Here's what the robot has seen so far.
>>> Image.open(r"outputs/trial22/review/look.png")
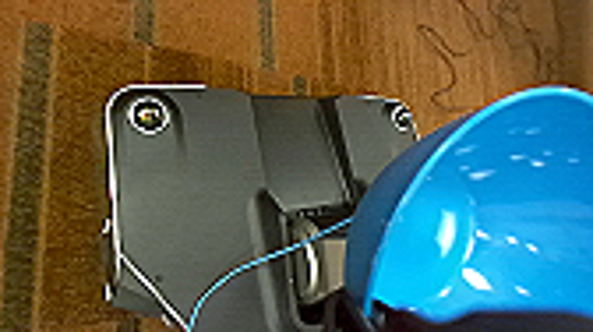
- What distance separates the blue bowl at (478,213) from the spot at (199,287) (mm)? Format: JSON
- {"estimate_mm": 372}
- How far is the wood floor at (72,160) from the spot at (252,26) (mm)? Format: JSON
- {"estimate_mm": 582}
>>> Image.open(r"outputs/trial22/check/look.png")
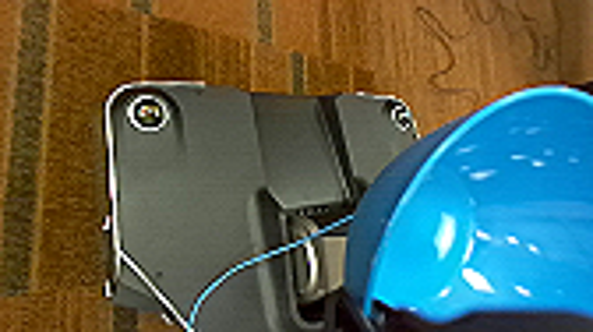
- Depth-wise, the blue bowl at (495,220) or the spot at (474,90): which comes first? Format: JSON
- {"estimate": "blue bowl at (495,220)"}
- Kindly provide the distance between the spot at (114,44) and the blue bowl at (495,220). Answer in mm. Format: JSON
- {"estimate_mm": 818}
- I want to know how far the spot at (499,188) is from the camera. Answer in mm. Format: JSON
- {"estimate_mm": 178}
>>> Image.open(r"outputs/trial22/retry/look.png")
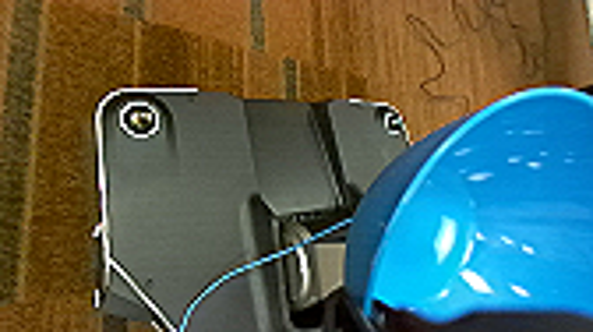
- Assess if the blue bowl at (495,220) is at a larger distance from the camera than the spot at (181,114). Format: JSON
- {"estimate": false}
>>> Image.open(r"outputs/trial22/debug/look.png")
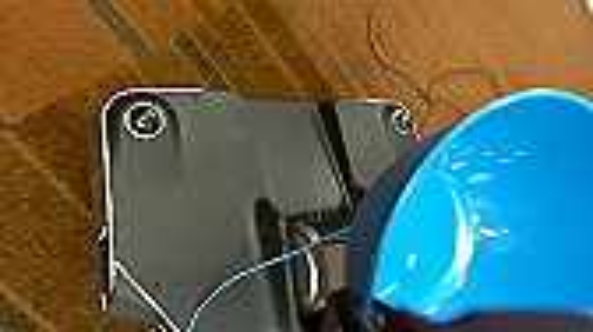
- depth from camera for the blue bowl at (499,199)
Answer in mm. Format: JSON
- {"estimate_mm": 187}
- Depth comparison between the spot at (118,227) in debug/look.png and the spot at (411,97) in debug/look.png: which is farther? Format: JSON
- {"estimate": "spot at (411,97) in debug/look.png"}
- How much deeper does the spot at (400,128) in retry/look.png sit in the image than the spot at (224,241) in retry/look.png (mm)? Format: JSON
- {"estimate_mm": 307}
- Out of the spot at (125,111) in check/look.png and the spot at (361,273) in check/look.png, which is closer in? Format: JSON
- {"estimate": "spot at (361,273) in check/look.png"}
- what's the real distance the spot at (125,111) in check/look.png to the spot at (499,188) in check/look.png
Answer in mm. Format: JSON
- {"estimate_mm": 462}
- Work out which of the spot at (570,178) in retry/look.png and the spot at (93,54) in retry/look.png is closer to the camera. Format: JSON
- {"estimate": "spot at (570,178) in retry/look.png"}
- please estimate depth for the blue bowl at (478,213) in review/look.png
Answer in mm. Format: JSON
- {"estimate_mm": 191}
